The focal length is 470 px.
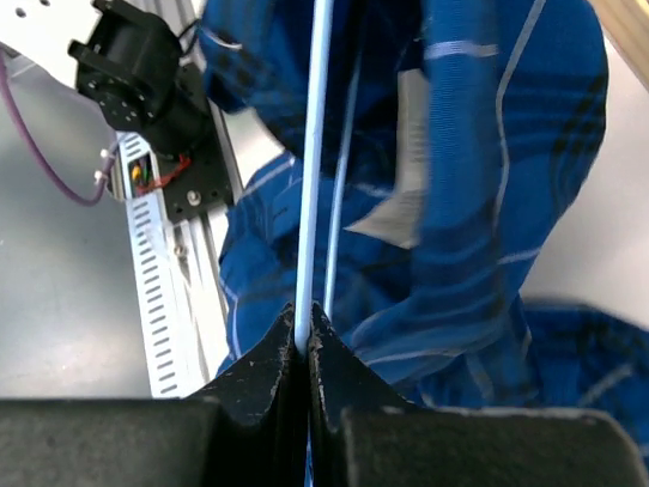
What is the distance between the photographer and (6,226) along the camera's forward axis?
540 millimetres

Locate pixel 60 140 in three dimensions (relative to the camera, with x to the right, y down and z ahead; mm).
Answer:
(-327, -127, 569)

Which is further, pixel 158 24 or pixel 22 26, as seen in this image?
pixel 158 24

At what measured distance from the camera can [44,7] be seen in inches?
13.53

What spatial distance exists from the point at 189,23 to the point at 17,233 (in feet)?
1.073

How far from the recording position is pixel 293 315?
131 mm

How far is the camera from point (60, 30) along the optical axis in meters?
0.349

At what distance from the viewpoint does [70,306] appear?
1.537 feet

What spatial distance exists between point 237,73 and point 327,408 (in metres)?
0.134

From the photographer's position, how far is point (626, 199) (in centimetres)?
35.0

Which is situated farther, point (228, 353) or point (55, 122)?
point (55, 122)

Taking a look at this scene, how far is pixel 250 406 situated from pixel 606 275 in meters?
0.337

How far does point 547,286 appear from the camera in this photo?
344 millimetres

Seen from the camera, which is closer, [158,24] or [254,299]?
[254,299]

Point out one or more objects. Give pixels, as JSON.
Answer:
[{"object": "hanger", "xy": [316, 174]}, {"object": "shirt", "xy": [493, 138]}]

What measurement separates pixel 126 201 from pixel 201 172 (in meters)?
0.097

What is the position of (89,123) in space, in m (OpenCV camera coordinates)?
(-0.288, -0.146, 0.565)

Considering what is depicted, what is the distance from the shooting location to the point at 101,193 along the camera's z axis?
511mm
